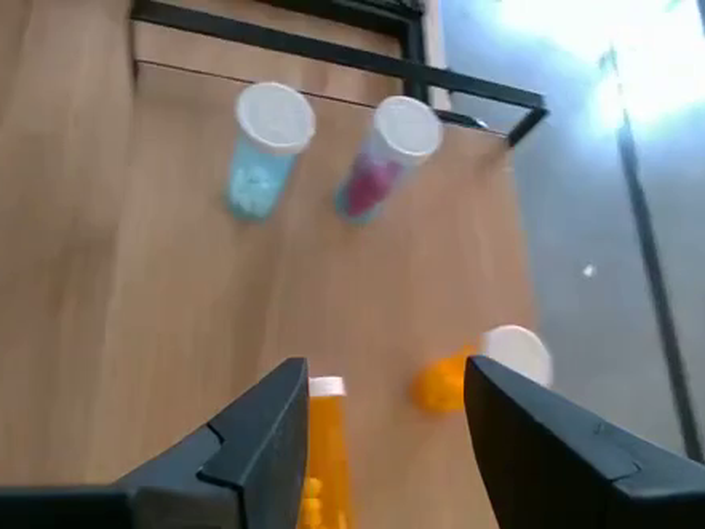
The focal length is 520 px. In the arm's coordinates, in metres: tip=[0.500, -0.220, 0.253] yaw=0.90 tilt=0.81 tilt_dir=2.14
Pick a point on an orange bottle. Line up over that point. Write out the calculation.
Orange bottle: pixel (326, 518)
Going straight down, the gripper lands at: (233, 460)
Offset right in the image ≈ 0.000 m
Offset up in the image ≈ -0.029 m
Image right, in the arm's axes = (cos(yaw), sin(yaw)) = (cos(0.90), sin(0.90)) = (0.622, 0.783)
Image up, in the arm's axes = (-sin(yaw), cos(yaw)) = (-0.783, 0.622)
Move = offset right × image right + offset up × image up = 0.000 × (0.622, 0.783) + (-0.029) × (-0.783, 0.622) = (0.023, -0.018) m
Target = tip + move = (0.500, -0.220) + (0.023, -0.018) = (0.523, -0.238) m
Length of the move = √(0.023² + (-0.018)²) = 0.029 m
Already lined up (within 0.02 m)? 0.029 ≥ 0.02, so no
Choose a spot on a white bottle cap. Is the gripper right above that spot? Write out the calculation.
White bottle cap: pixel (512, 344)
Going straight down, the gripper lands at: (233, 460)
Offset right in the image ≈ 0.063 m
Offset up in the image ≈ 0.026 m
Image right, in the arm's axes = (cos(yaw), sin(yaw)) = (cos(0.90), sin(0.90)) = (0.622, 0.783)
Image up, in the arm's axes = (-sin(yaw), cos(yaw)) = (-0.783, 0.622)
Move = offset right × image right + offset up × image up = 0.063 × (0.622, 0.783) + 0.026 × (-0.783, 0.622) = (0.019, 0.066) m
Target = tip + move = (0.500, -0.220) + (0.019, 0.066) = (0.519, -0.154) m
Length of the move = √(0.019² + 0.066²) = 0.069 m
Lined up (within 0.02 m)? 0.069 ≥ 0.02, so no
